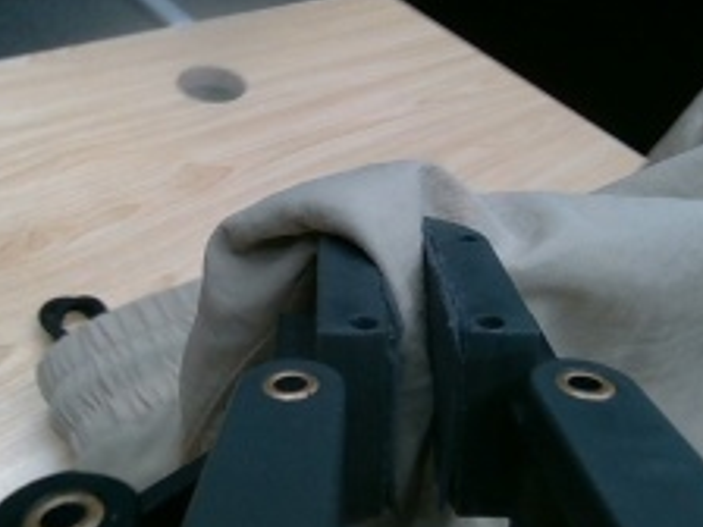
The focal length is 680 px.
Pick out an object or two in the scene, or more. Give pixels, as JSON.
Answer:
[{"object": "ring", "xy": [73, 318]}]

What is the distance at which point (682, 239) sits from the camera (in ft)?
0.452

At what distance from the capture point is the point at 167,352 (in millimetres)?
288

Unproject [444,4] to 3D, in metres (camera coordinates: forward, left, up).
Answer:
(1.240, -0.169, 0.476)

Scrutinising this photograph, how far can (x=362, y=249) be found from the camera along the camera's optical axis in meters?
0.100

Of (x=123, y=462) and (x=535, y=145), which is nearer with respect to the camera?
(x=123, y=462)

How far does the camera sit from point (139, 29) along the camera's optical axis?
176.5 cm

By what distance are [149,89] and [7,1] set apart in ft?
5.200

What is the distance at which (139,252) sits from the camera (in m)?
0.363

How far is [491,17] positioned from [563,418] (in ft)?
3.906

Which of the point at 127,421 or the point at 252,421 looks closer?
the point at 252,421

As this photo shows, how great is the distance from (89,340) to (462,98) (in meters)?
0.369

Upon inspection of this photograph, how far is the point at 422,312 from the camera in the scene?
9.6cm

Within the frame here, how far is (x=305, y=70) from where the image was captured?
0.530 metres

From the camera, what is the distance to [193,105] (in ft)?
1.537

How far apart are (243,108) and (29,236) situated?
18.1cm

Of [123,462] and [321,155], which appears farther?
[321,155]

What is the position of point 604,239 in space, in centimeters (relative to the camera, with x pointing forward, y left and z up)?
(12.7, -4.6, 0.4)
